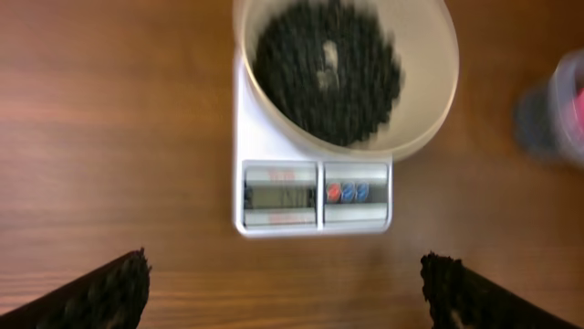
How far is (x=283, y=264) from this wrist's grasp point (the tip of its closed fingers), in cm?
17.7

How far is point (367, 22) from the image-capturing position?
10.05 inches

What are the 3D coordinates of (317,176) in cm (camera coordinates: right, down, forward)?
(2.2, 1.0, 26.1)

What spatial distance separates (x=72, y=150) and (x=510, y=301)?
281 millimetres

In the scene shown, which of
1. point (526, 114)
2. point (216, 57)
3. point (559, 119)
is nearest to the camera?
point (216, 57)

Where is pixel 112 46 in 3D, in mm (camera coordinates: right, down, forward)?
(-154, -102, 251)

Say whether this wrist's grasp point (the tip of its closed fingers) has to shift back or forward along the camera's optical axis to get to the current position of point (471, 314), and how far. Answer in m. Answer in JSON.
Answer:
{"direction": "back", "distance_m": 0.019}

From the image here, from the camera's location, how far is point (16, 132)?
224 millimetres

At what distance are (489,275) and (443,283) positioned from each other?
302 millimetres

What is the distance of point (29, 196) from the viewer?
220 mm

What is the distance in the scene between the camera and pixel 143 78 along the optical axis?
25.4 centimetres

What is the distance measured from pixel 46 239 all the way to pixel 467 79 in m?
0.45

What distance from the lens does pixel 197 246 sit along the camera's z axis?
0.809 feet

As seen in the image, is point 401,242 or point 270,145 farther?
point 401,242

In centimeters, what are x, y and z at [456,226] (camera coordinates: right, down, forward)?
(17.8, 6.6, 31.9)

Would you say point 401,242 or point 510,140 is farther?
point 510,140

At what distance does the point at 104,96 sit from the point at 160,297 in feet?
0.56

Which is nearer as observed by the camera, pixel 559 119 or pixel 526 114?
pixel 559 119

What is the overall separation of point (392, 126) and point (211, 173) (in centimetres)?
15.7

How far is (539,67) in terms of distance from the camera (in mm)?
393

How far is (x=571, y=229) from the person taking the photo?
0.36m

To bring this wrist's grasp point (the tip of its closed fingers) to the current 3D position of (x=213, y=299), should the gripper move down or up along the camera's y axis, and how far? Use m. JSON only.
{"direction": "down", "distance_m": 0.077}

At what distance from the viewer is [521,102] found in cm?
35.2

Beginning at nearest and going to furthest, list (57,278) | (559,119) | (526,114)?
(57,278) → (559,119) → (526,114)

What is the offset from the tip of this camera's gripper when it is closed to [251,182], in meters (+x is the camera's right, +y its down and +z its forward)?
(-0.033, -0.020, 0.150)

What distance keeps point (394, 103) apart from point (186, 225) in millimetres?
203

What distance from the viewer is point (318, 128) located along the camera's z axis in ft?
0.75
